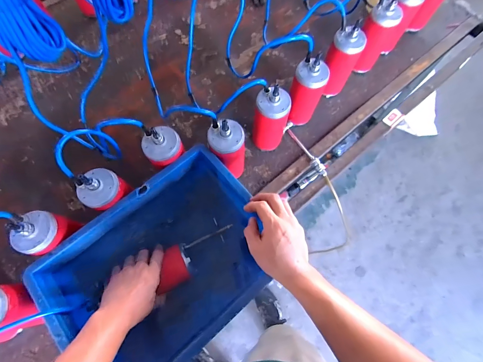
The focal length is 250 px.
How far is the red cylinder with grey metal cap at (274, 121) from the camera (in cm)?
60.8
